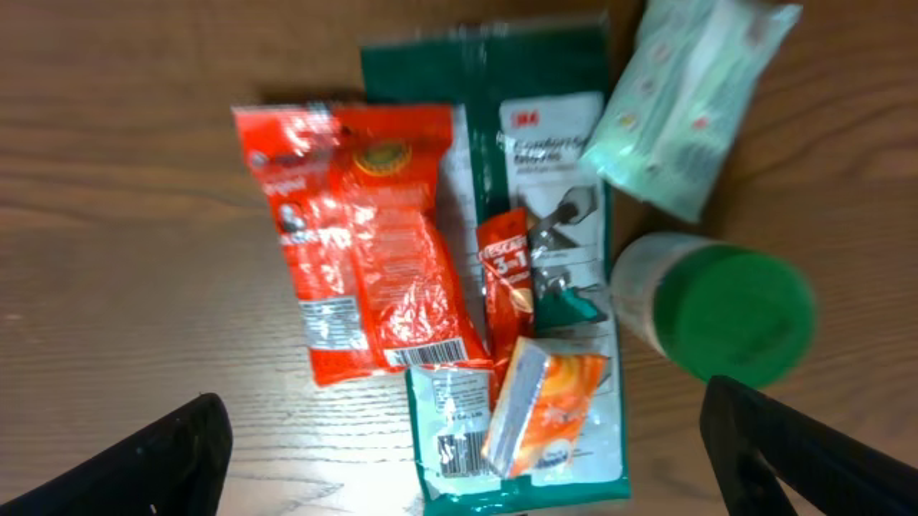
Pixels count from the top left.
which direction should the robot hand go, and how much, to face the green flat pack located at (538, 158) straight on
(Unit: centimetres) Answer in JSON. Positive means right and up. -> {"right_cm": 4.6, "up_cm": 1.2}
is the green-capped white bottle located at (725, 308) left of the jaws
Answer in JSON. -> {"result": false}
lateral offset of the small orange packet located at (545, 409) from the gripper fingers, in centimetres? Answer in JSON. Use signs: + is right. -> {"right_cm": 4.7}
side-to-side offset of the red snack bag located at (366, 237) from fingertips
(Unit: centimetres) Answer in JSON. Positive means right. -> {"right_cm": -4.6}
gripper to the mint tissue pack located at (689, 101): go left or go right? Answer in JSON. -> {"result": "right"}
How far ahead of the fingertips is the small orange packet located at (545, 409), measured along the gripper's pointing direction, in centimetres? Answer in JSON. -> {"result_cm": 11.7}
